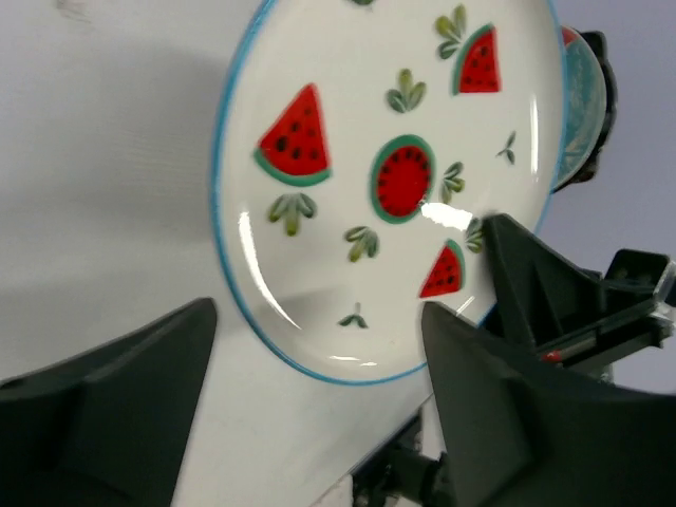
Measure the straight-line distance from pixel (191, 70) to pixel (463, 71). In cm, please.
Roughly 19.3 centimeters.

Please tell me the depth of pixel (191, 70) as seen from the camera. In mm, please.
Roughly 282 millimeters.

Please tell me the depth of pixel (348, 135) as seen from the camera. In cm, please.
Roughly 15.2 centimeters.

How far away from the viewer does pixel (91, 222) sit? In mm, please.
Roughly 240 millimeters.

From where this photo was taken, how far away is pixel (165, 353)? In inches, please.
Roughly 4.1 inches.

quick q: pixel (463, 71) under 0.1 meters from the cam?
No.

